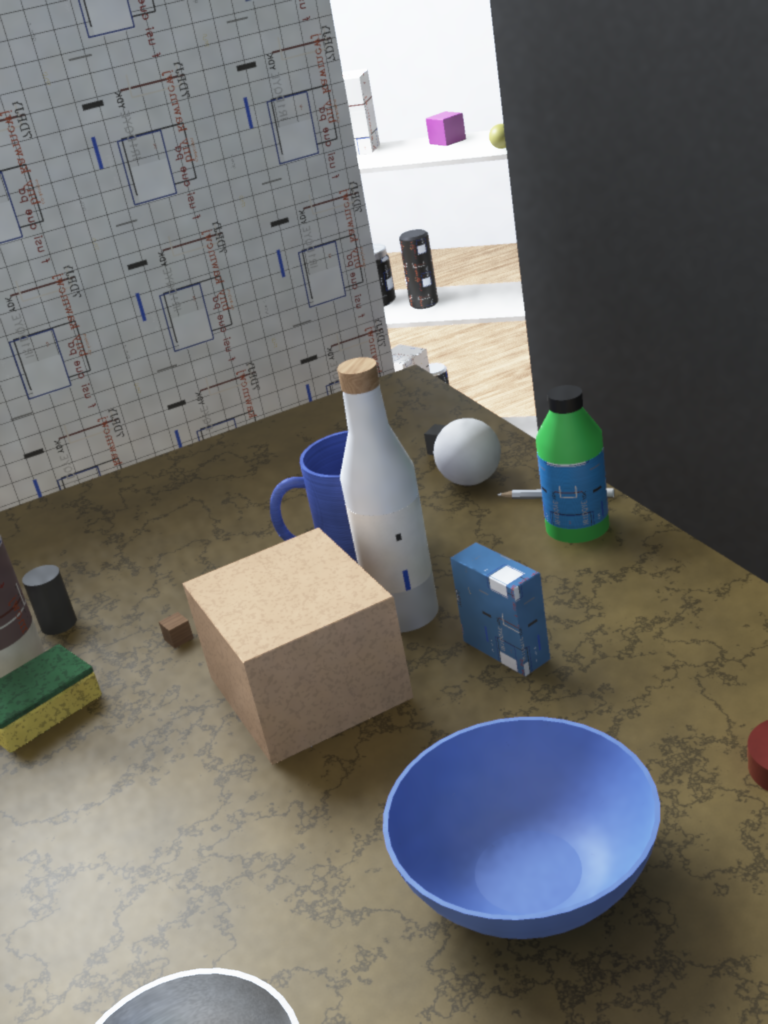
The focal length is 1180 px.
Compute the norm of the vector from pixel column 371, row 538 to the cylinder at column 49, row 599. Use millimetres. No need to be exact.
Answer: around 315mm
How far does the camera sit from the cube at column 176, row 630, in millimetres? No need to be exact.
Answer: around 1018mm
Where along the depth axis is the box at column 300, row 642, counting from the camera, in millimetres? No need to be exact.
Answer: around 839mm
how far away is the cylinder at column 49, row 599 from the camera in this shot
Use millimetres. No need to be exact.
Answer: around 1055mm
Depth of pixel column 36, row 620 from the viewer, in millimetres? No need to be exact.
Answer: around 1100mm
